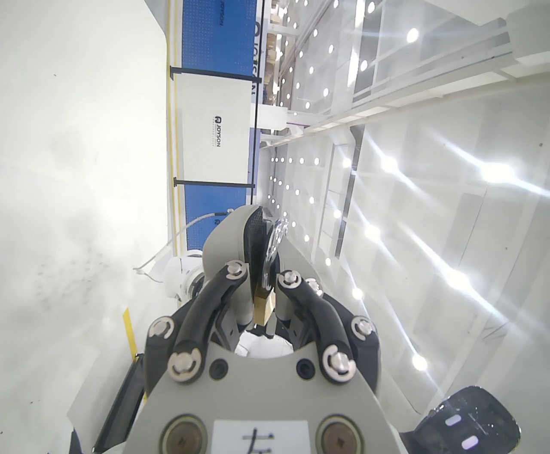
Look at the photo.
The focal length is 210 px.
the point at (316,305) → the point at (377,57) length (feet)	17
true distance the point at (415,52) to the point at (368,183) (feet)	7
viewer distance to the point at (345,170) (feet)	16
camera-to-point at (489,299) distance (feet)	8
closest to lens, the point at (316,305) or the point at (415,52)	point at (316,305)
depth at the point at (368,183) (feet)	14
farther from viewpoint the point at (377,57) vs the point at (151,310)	point at (377,57)
